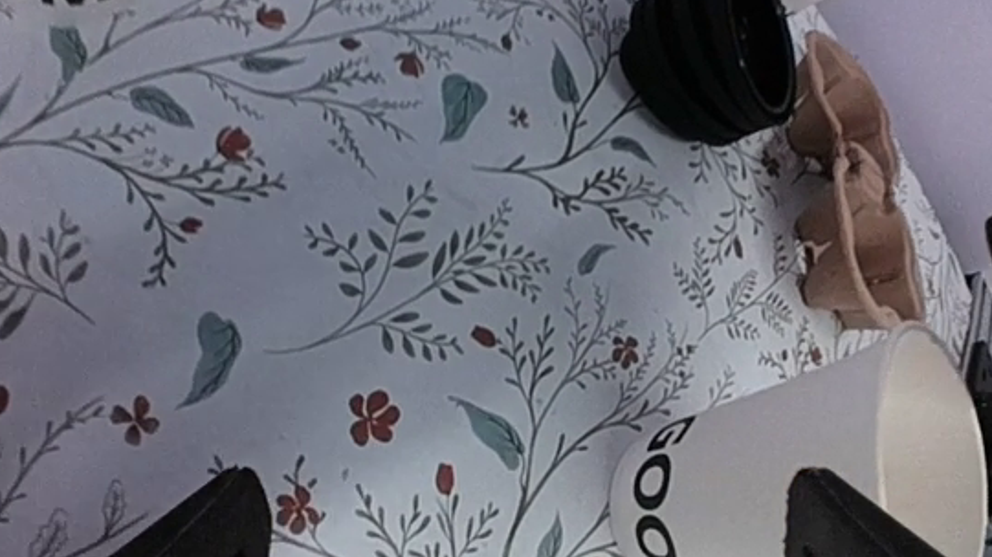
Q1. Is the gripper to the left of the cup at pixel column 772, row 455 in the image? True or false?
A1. true

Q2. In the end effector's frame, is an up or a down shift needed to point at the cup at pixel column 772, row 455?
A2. down

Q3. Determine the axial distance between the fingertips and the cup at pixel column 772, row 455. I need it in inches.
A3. 1.6in

